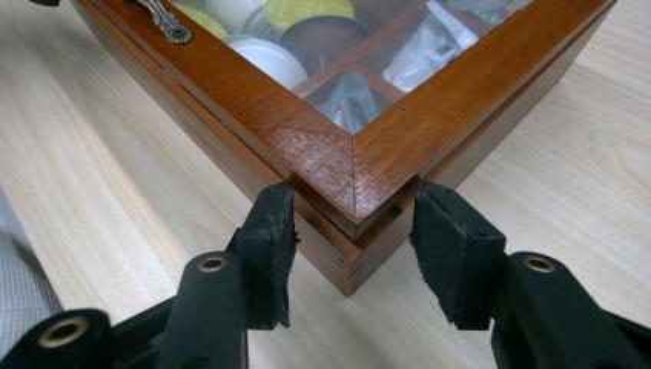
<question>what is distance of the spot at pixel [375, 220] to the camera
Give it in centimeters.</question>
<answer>Somewhere near 9.0 centimeters.</answer>
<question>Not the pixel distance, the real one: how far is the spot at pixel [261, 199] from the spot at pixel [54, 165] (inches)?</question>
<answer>The distance is about 6.9 inches.</answer>
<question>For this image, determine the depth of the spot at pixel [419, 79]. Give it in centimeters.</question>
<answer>The depth is 15.9 centimeters.</answer>
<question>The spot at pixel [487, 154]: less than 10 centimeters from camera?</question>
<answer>nope</answer>
